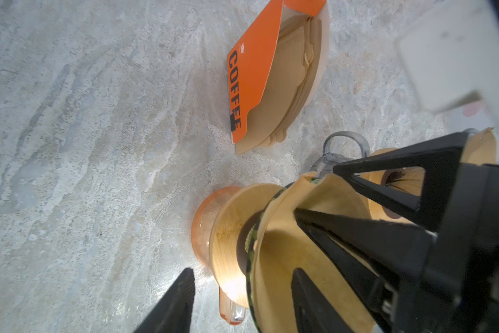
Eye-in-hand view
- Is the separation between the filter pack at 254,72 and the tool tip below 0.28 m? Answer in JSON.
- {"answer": true}
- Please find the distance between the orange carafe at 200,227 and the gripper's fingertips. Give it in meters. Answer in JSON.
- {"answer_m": 0.152}
